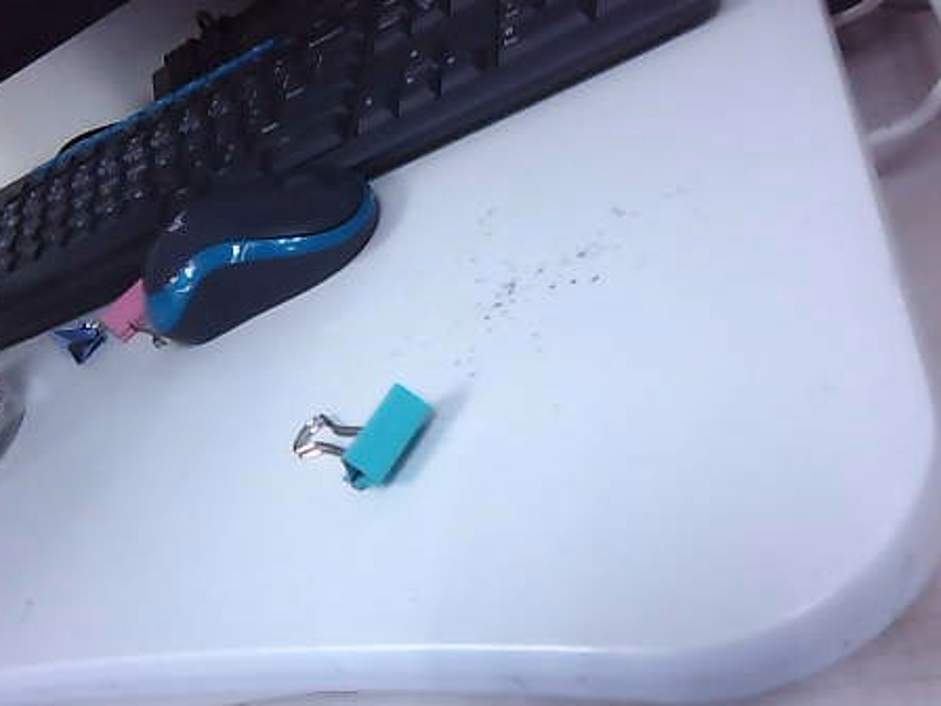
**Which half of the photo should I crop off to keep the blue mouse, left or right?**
Right

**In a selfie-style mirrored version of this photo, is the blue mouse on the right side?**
Yes

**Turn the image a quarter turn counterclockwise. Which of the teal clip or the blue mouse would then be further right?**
The teal clip

